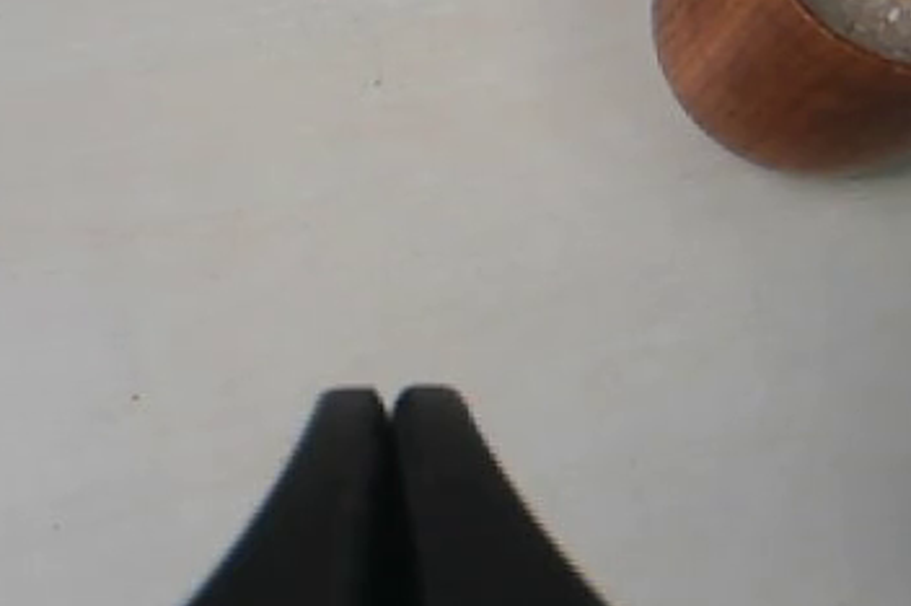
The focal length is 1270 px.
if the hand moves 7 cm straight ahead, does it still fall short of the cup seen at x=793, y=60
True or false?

True

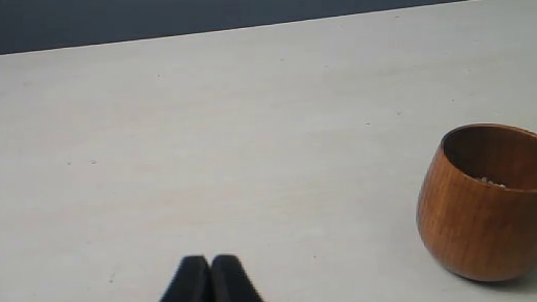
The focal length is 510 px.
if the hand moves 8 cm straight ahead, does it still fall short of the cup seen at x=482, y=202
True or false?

True

